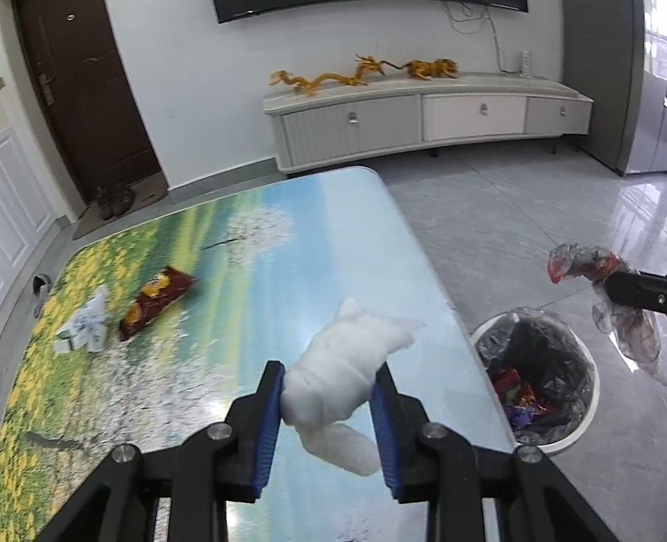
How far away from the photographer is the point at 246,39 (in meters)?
1.13

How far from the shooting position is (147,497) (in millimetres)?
57

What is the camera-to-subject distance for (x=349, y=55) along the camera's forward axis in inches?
49.97

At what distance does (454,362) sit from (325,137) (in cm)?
117.9

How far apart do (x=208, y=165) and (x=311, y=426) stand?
1.66 metres

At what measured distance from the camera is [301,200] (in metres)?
0.45

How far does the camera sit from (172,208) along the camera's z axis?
1554 mm

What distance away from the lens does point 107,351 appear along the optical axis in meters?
0.30

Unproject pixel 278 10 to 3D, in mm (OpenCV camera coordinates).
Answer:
(-226, -1119, 1048)

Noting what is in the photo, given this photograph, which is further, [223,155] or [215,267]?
[223,155]

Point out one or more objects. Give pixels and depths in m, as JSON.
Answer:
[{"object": "round white trash bin", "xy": [591, 394], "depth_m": 0.350}, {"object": "tabletop", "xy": [237, 267], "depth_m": 0.367}, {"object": "grey tiled floor", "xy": [516, 224], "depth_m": 1.074}, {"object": "crumpled white tissue wad", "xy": [343, 372], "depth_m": 0.103}, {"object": "low white sideboard", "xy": [416, 119], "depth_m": 1.260}, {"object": "dark red snack packet", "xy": [156, 301], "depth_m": 0.314}]

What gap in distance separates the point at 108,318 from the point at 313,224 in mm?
281

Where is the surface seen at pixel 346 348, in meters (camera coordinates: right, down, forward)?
(0.004, 0.026, 0.108)

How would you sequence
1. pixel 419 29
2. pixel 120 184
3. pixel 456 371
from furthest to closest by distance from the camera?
pixel 120 184, pixel 419 29, pixel 456 371

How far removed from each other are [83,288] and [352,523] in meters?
0.49

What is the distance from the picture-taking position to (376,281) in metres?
0.32

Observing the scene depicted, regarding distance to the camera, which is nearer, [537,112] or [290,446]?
[290,446]

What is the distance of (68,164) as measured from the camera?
5.653 feet
